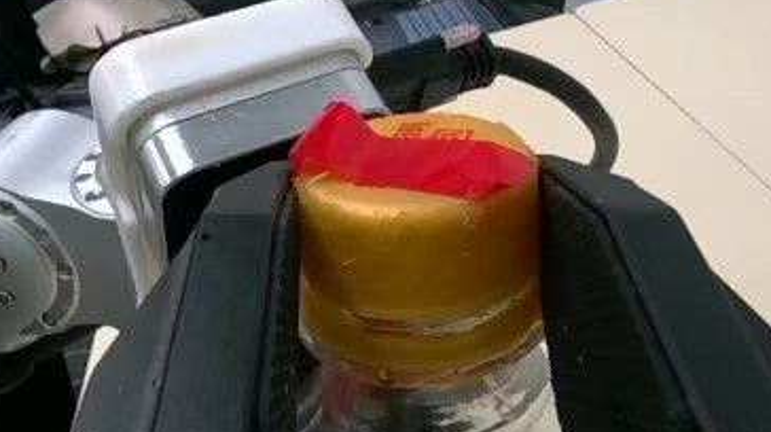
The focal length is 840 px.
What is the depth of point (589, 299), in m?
0.08
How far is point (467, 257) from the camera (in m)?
0.09
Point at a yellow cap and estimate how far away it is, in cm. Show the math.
Location: (416, 280)
Opposite edges: (416, 190), (422, 379)
Size in pixels = sqrt((422 - 416)^2 + (379 - 190)^2) = 189 px
Real size ≈ 2.1 cm
Depth = focal length * real size / size in pixels = 840 * 2.1 / 189 = 9.3 cm
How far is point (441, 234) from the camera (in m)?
0.09
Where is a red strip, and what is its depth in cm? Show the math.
Location: (342, 147)
Opposite edges: (302, 136), (530, 174)
Size in pixels = sqrt((530 - 302)^2 + (174 - 136)^2) = 231 px
Real size ≈ 2.8 cm
Depth = focal length * real size / size in pixels = 840 * 2.8 / 231 = 10.2 cm
